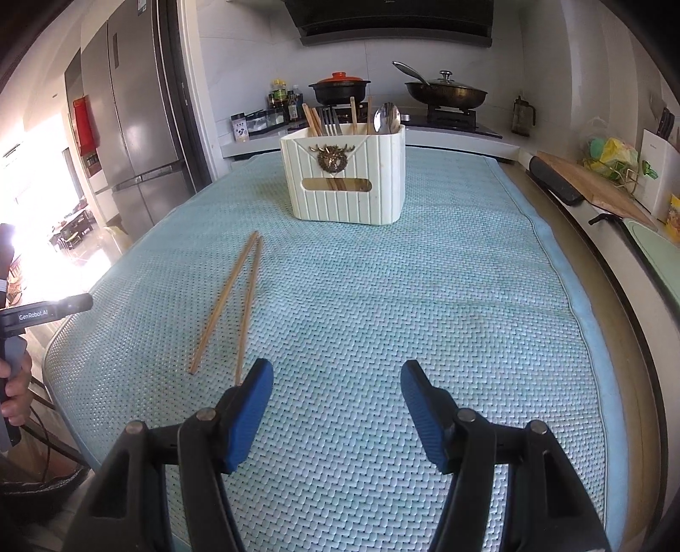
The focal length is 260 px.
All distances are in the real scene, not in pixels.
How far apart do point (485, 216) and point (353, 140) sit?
0.227m

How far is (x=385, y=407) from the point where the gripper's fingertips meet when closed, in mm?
66

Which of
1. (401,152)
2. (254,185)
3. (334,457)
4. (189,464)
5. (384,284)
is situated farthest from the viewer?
(254,185)

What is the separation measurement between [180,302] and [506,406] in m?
0.339

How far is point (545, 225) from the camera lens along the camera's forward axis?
313 millimetres

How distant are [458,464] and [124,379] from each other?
287 mm

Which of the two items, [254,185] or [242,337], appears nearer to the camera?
[242,337]

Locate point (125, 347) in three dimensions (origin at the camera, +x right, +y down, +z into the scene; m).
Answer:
(-0.241, 0.061, 0.223)

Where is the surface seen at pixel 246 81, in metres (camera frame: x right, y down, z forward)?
(-0.392, -0.930, 0.810)

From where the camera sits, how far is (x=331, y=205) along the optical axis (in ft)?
1.114

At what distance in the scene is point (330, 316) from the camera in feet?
0.769

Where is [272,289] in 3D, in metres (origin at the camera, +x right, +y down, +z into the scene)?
(-0.066, -0.005, 0.265)

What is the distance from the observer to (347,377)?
188 millimetres

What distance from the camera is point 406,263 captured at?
0.276 m

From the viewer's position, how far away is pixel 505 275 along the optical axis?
0.812 ft

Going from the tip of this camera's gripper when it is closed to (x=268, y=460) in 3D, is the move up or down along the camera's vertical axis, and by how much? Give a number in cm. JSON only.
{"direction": "down", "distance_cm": 7.4}

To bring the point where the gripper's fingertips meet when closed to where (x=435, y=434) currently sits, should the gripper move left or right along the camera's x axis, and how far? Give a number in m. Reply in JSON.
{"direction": "right", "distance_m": 0.030}

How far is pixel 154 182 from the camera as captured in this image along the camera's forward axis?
0.939 meters

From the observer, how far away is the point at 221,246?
0.354m

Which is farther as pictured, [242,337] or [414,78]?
[414,78]

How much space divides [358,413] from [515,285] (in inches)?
8.35

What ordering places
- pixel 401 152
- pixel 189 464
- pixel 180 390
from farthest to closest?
pixel 401 152 > pixel 180 390 > pixel 189 464

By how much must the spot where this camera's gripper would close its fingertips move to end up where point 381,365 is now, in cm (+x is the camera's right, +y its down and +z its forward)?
(3.4, 1.8, 6.3)

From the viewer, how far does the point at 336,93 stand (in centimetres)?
78.1

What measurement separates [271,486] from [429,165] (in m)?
0.636

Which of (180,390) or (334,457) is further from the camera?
(180,390)

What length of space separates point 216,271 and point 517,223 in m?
0.437
